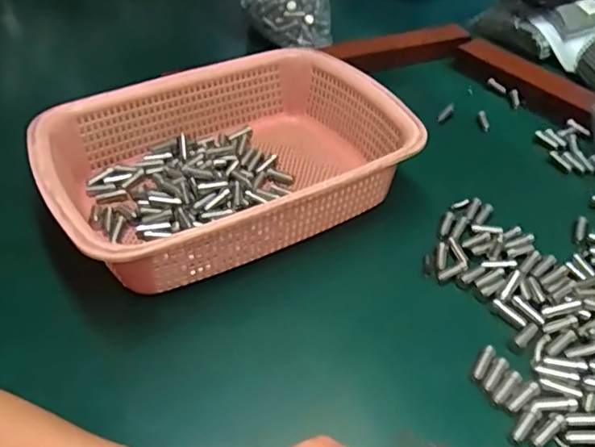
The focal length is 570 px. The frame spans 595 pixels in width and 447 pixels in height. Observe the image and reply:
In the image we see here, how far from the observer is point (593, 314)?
414 millimetres

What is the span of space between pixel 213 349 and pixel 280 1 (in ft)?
1.575

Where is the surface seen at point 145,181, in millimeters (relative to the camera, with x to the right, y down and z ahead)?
(-139, -39, 522)

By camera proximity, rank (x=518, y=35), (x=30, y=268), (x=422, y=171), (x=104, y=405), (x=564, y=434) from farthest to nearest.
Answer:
(x=518, y=35)
(x=422, y=171)
(x=30, y=268)
(x=104, y=405)
(x=564, y=434)

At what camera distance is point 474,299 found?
0.435 m

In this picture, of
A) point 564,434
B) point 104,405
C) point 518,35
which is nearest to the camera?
point 564,434

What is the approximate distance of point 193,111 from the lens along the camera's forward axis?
0.571 m

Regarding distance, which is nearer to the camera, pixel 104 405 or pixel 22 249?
pixel 104 405

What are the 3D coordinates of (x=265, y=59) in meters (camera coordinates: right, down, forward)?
(-0.032, -0.167, 0.581)

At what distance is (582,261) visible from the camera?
458 mm

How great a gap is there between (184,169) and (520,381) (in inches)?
13.10

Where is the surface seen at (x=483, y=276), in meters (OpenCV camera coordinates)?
(0.145, 0.041, 0.446)

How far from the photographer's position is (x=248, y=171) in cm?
54.4

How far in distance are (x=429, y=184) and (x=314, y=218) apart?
149mm

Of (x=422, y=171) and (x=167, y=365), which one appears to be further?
(x=422, y=171)

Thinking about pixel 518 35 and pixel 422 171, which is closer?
pixel 422 171

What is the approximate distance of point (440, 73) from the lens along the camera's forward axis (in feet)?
2.340

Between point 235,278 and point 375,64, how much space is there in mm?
403

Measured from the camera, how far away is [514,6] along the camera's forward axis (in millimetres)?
836

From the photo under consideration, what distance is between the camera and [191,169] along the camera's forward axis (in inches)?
20.54

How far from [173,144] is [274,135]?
105mm

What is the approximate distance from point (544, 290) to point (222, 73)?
0.354 metres

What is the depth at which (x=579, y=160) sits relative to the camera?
571 mm
